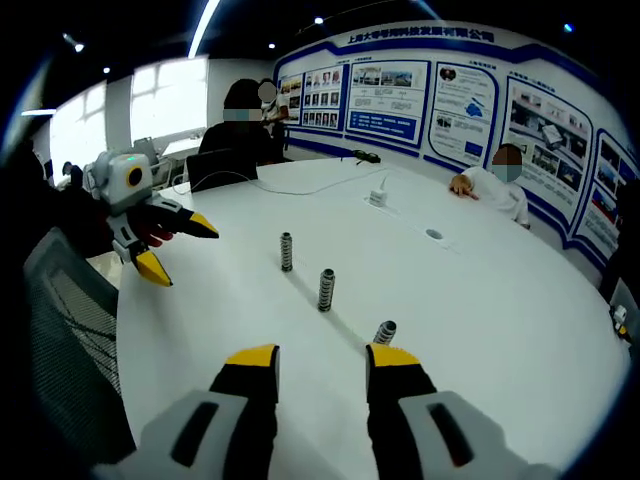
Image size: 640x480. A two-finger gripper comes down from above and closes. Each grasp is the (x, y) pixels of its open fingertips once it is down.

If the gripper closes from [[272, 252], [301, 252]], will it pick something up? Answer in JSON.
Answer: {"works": true}

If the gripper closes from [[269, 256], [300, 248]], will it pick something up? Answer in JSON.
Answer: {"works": true}

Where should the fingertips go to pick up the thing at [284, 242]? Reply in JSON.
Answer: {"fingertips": [[266, 257], [305, 250]]}

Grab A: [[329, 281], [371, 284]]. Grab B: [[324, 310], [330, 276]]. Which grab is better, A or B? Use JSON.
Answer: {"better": "B", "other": "slips"}

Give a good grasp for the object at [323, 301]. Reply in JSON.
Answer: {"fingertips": [[302, 283], [350, 300]]}

